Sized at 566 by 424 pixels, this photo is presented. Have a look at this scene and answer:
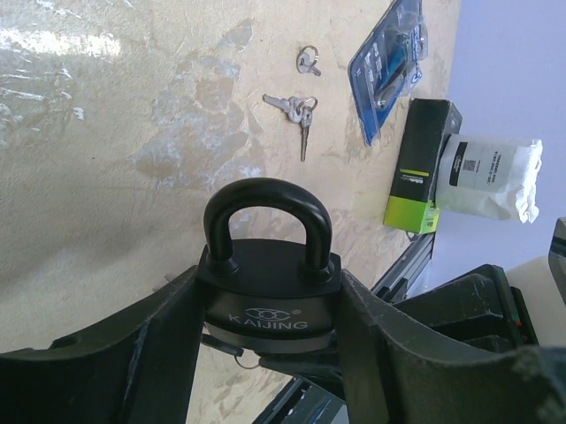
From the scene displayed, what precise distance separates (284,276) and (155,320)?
0.163 ft

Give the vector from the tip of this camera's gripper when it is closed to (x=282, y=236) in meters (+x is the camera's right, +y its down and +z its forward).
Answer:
(0.003, -0.006, 0.147)

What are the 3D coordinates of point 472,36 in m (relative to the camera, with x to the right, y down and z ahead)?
(0.334, -0.323, 0.618)

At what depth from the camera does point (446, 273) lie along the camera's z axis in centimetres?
80.3

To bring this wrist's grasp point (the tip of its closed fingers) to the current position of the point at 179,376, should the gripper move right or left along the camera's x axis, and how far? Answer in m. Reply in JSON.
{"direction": "left", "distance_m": 0.025}

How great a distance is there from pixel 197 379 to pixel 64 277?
0.13 meters

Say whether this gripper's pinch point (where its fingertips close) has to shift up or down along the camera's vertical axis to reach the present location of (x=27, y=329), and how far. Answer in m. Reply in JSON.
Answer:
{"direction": "down", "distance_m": 0.025}

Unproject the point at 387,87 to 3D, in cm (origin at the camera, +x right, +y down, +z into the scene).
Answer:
(10.9, -14.0, 37.7)

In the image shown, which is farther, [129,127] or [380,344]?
[129,127]

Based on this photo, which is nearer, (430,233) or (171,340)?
(171,340)

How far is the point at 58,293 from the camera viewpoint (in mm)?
155

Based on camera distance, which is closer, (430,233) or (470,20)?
(470,20)

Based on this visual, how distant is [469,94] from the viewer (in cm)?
65.1

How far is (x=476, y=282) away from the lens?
16.1 cm

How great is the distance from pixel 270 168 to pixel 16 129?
0.519 ft

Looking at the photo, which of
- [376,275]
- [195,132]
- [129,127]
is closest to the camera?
[129,127]

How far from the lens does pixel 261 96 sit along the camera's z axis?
0.23m

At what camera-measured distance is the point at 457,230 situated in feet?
2.47

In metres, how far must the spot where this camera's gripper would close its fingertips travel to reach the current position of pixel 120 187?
0.09

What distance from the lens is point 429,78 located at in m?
0.52

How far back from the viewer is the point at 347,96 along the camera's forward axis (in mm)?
330

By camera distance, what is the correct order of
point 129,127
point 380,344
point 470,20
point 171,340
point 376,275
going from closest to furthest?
point 380,344, point 171,340, point 129,127, point 376,275, point 470,20

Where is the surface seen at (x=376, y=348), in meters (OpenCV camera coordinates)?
(0.019, 0.029, 0.075)

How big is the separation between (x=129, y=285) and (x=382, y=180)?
35.3 centimetres

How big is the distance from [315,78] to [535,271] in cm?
20.6

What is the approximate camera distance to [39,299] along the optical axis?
0.490 feet

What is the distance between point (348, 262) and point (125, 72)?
0.33 m
